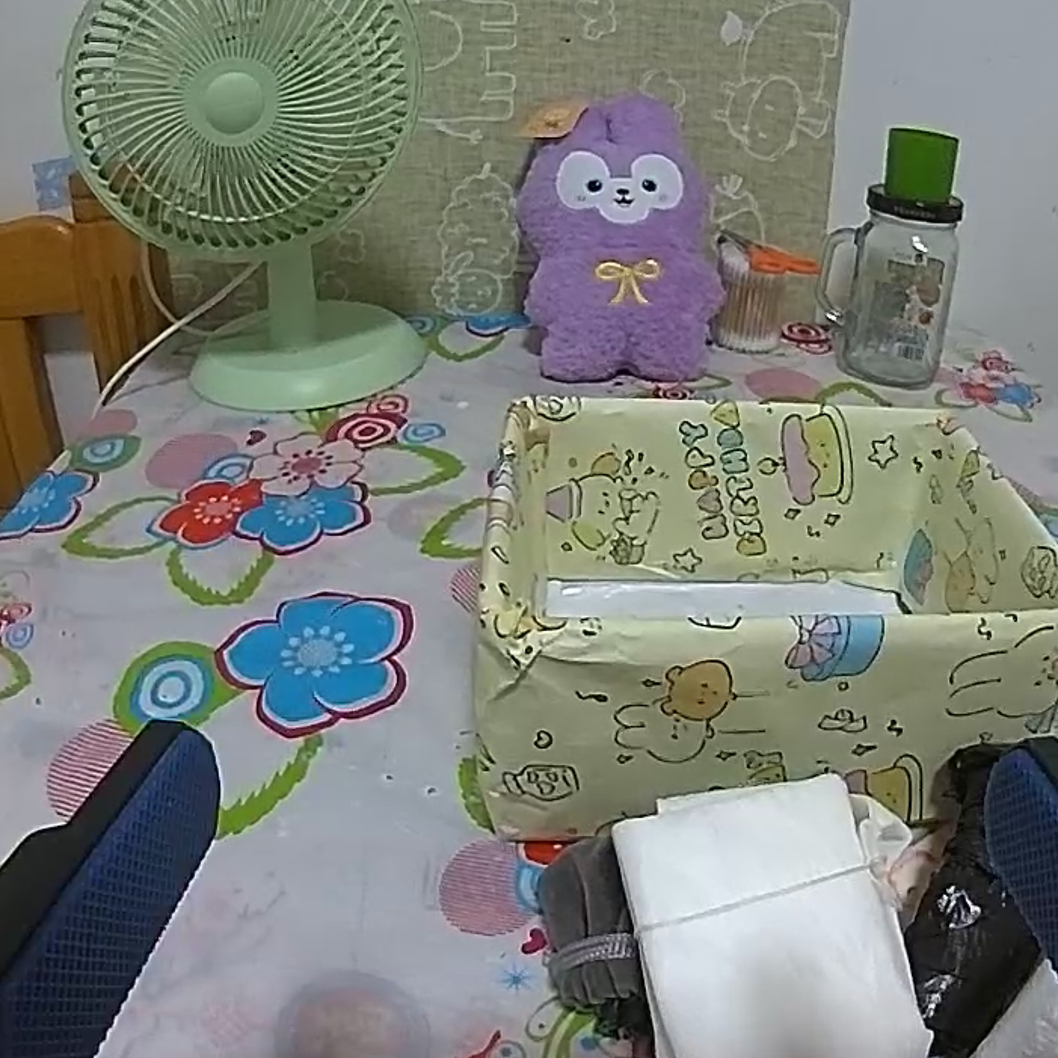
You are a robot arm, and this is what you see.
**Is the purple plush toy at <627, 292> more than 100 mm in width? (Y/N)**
Y

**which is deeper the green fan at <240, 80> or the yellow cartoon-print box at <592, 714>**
I'd go with the green fan.

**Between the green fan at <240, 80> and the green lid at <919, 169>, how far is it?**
They're about 45.4 cm apart.

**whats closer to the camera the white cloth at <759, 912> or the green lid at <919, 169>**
The white cloth is in front.

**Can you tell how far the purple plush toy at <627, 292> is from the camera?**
Its depth is about 63.6 cm.

